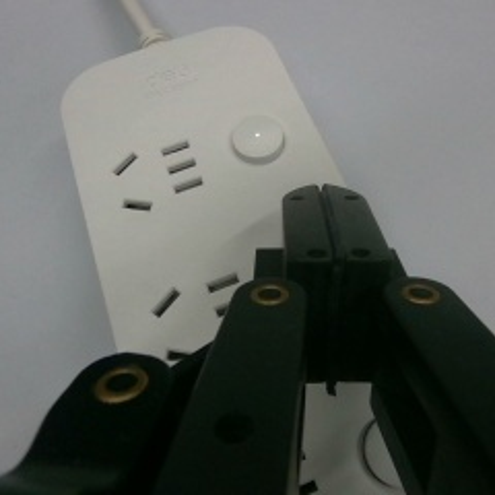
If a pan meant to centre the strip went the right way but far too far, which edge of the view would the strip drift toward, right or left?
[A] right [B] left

[A]

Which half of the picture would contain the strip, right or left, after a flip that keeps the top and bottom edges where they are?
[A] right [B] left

[A]

